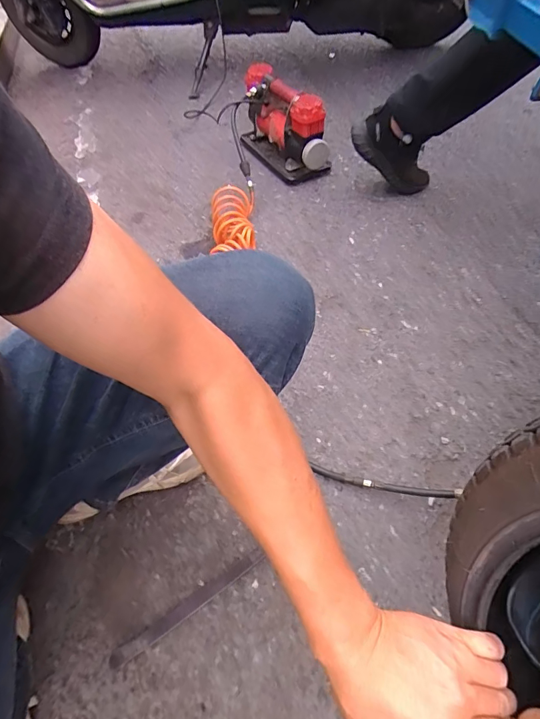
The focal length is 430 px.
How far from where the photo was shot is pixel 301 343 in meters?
0.394

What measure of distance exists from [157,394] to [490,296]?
0.730 meters

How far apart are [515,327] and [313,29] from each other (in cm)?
123.9

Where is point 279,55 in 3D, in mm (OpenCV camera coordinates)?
(34, -1145, 1603)

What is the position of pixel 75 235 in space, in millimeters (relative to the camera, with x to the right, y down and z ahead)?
(-94, -60, 205)

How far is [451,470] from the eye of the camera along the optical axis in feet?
2.032

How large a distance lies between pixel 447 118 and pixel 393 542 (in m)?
0.762

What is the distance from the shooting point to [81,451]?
0.385 m

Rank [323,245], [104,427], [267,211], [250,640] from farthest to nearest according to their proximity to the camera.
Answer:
1. [267,211]
2. [323,245]
3. [250,640]
4. [104,427]

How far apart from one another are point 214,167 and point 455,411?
0.877 meters

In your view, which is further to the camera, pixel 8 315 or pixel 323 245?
pixel 323 245

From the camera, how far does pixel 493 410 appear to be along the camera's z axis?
0.671m

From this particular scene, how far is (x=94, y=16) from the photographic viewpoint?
1431mm

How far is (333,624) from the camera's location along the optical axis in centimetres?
31.0

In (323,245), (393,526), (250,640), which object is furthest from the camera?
(323,245)

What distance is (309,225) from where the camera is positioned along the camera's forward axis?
96.8 centimetres

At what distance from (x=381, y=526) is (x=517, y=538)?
1.013 feet

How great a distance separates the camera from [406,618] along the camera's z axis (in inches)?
13.08

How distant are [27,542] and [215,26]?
5.070ft

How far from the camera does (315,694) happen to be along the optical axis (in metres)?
0.483

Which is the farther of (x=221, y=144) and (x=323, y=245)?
(x=221, y=144)

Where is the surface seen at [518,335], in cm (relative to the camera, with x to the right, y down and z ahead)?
(44.1, -4.3, 75.7)

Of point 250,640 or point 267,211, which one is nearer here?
point 250,640
